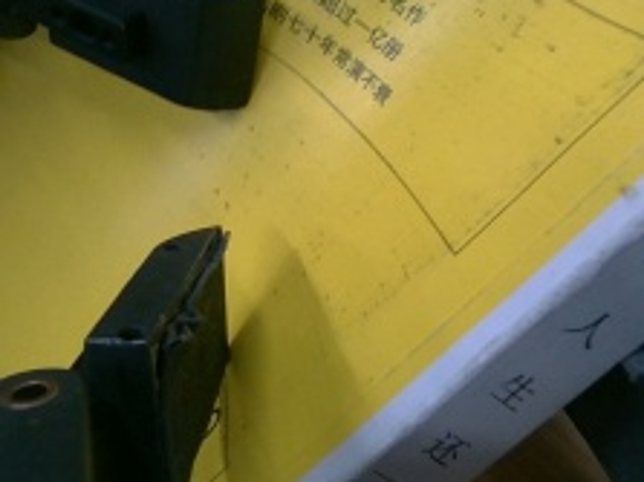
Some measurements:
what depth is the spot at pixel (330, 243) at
approximately 4.1 inches

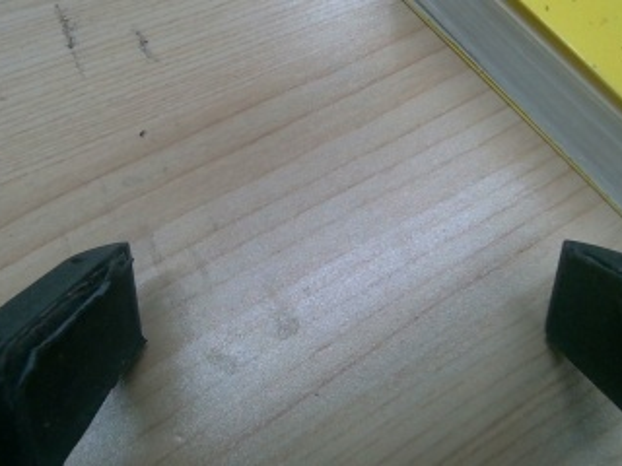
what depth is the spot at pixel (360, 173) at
approximately 4.6 inches

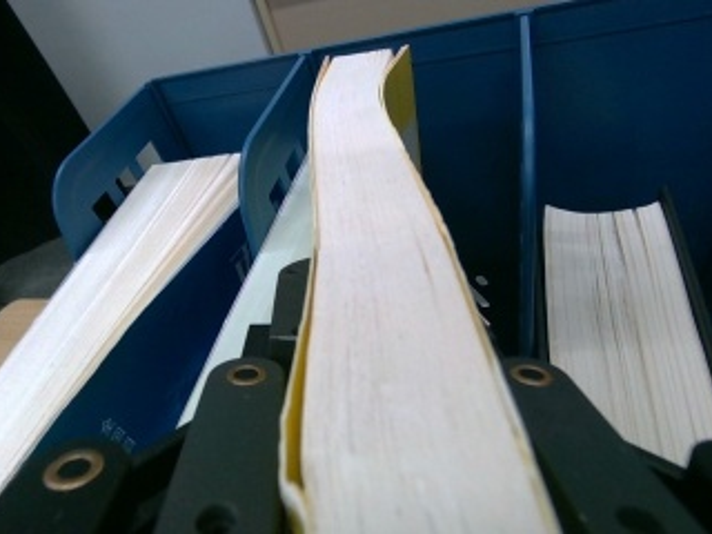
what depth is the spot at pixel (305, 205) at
approximately 6.6 inches

